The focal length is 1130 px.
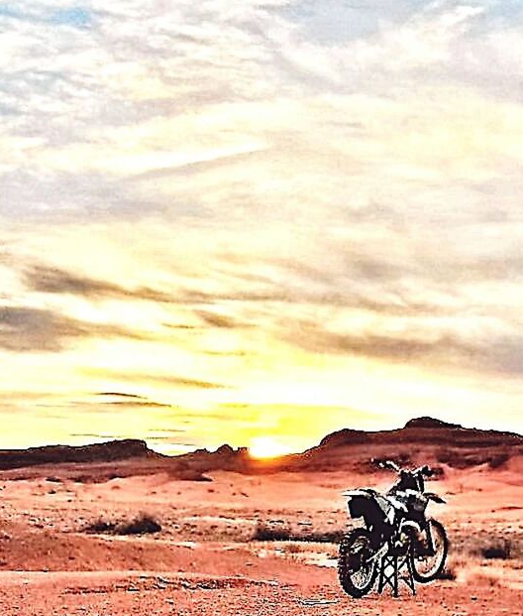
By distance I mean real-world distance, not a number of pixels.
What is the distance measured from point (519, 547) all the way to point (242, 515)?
62.2 feet

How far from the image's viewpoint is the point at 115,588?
1700cm

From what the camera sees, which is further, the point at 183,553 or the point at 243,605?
the point at 183,553

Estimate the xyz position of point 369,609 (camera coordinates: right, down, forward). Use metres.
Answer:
(1.47, 4.09, 15.16)

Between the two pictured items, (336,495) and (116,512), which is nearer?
(116,512)

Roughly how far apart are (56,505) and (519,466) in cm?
3187

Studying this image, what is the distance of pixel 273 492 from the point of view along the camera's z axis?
64901 millimetres

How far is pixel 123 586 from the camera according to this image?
683 inches

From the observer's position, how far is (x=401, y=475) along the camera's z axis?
1825 centimetres

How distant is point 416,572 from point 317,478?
58.5m

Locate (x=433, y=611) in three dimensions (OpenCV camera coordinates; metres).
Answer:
(2.31, 4.07, 14.99)

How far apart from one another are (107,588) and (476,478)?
5142 centimetres

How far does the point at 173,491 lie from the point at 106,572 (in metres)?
51.0

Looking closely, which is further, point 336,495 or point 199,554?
point 336,495

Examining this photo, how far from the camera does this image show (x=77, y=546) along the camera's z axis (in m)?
23.7

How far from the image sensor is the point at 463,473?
2792 inches

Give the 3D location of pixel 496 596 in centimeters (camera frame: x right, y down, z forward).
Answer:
(357, 438, 1694)

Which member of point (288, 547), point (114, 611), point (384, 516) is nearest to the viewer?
point (114, 611)

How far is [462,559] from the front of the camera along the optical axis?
2780 centimetres

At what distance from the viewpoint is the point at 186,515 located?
48.4 m

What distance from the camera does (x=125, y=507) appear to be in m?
53.7

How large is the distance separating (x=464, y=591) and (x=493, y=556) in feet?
38.9

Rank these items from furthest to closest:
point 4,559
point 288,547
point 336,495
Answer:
point 336,495
point 288,547
point 4,559
